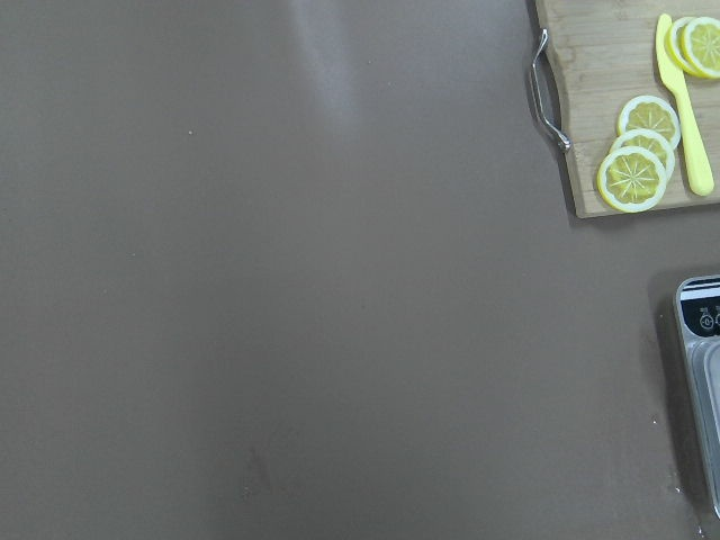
Pixel [611, 55] is at a depth of 47 centimeters.
Pixel [201, 440] is at a depth of 42 centimeters.
Pixel [503, 96] is at a depth of 48 centimeters.
